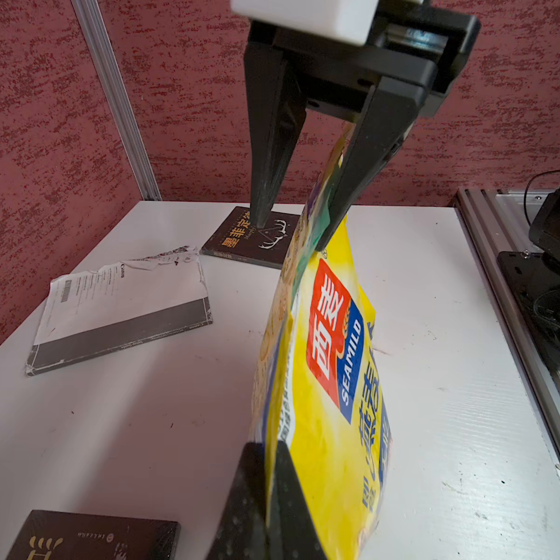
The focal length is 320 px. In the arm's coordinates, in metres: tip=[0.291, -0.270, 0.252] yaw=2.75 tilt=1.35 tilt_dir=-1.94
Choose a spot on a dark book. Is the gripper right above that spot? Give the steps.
Dark book: pixel (58, 535)
Going straight down, the gripper lands at: (265, 455)
Gap right in the image ≈ -0.213 m
Gap up in the image ≈ 0.039 m (measured in the arm's xy plane; from this camera angle, the point appears below the landing spot)
Image right, in the arm's axes = (cos(yaw), sin(yaw)) = (cos(2.75), sin(2.75)) = (-0.924, 0.382)
Image up, in the arm's axes = (-sin(yaw), cos(yaw)) = (-0.382, -0.924)
Move = gap right × image right + gap up × image up = -0.213 × (-0.924, 0.382) + 0.039 × (-0.382, -0.924) = (0.182, -0.117) m
Target = tip + move = (0.291, -0.270) + (0.182, -0.117) = (0.473, -0.387) m
Length of the move = √(0.182² + (-0.117)²) = 0.216 m
Lined up (within 0.02 m)? 0.216 ≥ 0.02, so no
